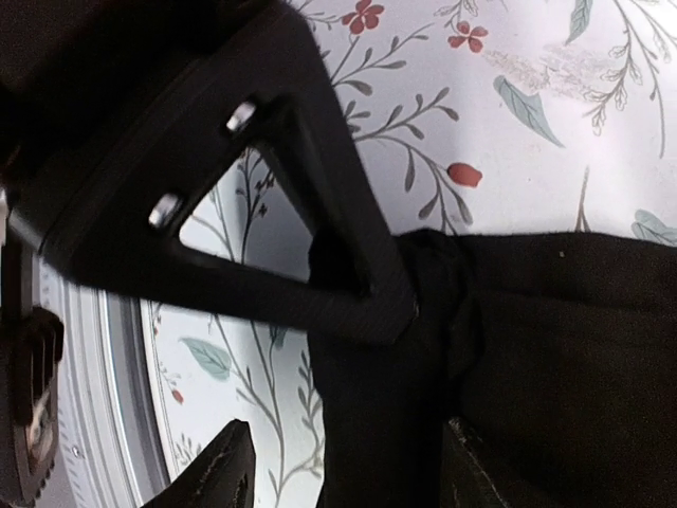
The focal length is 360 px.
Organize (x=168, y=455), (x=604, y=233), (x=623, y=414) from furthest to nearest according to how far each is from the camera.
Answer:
(x=168, y=455), (x=604, y=233), (x=623, y=414)

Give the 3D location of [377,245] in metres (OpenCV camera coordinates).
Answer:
(0.009, -0.001, 0.086)

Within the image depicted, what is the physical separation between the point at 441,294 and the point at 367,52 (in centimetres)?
9.5

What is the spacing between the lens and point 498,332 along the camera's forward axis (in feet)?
0.304

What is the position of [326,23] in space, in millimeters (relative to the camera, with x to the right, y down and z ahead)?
(-6, -99, 136)

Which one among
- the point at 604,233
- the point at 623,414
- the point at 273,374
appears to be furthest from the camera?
the point at 273,374

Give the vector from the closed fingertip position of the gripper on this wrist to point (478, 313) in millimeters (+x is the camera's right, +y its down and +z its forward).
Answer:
(38, -34, 3)

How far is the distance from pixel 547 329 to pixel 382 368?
0.047 m

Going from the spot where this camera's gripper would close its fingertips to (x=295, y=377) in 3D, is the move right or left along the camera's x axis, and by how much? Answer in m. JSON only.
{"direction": "left", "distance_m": 0.018}

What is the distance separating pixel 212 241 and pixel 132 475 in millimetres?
160

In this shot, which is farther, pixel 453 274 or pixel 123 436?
pixel 123 436

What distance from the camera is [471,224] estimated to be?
4.14 inches

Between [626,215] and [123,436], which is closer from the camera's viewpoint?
[626,215]

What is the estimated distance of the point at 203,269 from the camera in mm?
64

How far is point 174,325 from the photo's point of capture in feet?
0.507

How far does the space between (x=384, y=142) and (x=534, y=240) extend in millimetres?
59

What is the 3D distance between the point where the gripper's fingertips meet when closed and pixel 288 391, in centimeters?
3.9

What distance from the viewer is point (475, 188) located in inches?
4.15

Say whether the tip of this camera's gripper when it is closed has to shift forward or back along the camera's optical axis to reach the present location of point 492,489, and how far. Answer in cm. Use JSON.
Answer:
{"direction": "back", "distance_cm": 3.7}

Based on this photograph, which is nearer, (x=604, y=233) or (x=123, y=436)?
(x=604, y=233)

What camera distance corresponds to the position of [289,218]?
132mm

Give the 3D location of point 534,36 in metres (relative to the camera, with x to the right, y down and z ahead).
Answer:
(0.069, -0.076, 0.099)

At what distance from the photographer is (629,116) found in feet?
0.277

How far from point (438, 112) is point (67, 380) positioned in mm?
289

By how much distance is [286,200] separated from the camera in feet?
0.438

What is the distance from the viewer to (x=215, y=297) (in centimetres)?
6.6

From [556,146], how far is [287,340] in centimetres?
11.3
